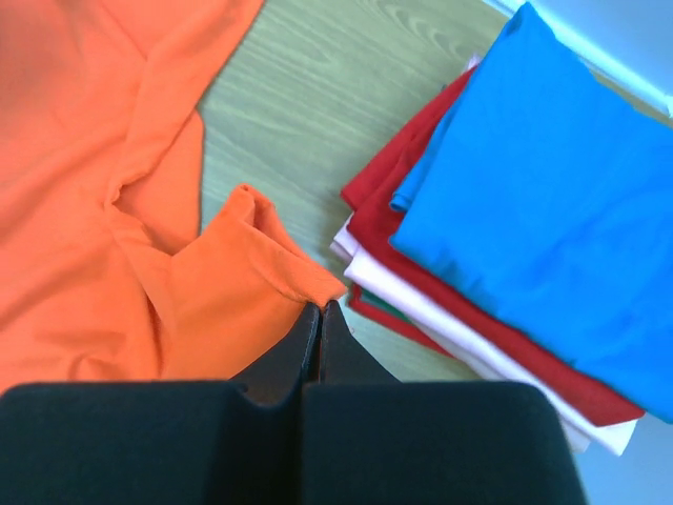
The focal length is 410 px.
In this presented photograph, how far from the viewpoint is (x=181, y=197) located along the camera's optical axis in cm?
32.6

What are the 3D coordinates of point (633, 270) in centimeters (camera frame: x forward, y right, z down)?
(28.8, 20.7, 1.1)

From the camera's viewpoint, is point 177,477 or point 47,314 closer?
point 177,477

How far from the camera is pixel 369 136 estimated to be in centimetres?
36.7

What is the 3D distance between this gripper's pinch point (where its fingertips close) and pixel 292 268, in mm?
18

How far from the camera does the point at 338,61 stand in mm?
366

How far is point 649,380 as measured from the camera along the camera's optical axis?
0.261 metres

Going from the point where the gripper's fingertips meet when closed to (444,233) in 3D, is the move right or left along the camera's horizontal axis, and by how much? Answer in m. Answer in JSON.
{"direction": "right", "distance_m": 0.068}

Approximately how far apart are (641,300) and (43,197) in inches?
17.46

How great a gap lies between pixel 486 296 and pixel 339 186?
6.46 inches

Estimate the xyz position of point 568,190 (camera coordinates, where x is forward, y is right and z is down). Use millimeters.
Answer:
(286, 160, -45)

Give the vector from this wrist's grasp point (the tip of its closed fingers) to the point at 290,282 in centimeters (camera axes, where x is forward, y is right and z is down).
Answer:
(0.2, -1.2, -1.0)

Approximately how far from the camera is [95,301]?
0.310m

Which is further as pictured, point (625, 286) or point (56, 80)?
point (56, 80)

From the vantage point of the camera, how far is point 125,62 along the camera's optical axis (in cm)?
32.7

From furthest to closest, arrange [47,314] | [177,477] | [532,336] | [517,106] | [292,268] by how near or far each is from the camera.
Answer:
[47,314], [517,106], [532,336], [292,268], [177,477]

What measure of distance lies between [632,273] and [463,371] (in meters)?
0.155

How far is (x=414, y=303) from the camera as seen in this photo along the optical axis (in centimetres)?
29.0

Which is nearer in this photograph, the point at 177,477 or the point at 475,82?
the point at 177,477

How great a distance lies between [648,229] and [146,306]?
1.225 feet

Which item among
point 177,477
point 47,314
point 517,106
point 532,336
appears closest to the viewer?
point 177,477

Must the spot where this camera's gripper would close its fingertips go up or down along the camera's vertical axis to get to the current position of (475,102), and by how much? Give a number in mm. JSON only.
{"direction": "up", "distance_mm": 120}

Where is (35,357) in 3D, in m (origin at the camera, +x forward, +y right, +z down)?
(0.301, -0.224, 0.076)

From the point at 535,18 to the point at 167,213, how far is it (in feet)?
0.996

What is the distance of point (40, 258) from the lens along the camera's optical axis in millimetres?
307

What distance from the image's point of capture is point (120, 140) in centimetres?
32.4

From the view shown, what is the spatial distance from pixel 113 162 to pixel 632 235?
39.4cm
